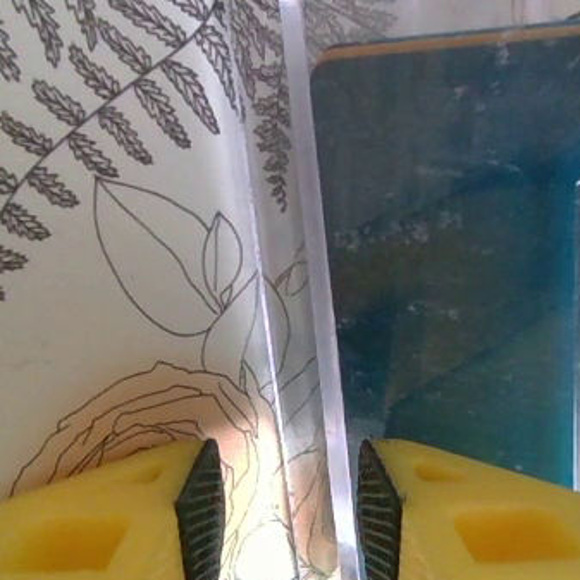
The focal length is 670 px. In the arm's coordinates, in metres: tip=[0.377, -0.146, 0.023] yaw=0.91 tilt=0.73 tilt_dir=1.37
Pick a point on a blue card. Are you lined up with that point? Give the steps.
Blue card: pixel (465, 255)
Spot straight below the gripper: (259, 445)
Offset right in the image ≈ 0.007 m
Offset up in the image ≈ 0.032 m
Image right, in the arm's axes = (cos(yaw), sin(yaw)) = (cos(0.91), sin(0.91)) = (0.614, 0.790)
Image up, in the arm's axes = (-sin(yaw), cos(yaw)) = (-0.790, 0.614)
Move = offset right × image right + offset up × image up = 0.007 × (0.614, 0.790) + 0.032 × (-0.790, 0.614) = (-0.021, 0.025) m
New position = tip + move = (0.377, -0.146) + (-0.021, 0.025) = (0.356, -0.121) m
Length of the move = √((-0.021)² + 0.025²) = 0.033 m
Lined up (within 0.02 m)? 0.033 ≥ 0.02, so no
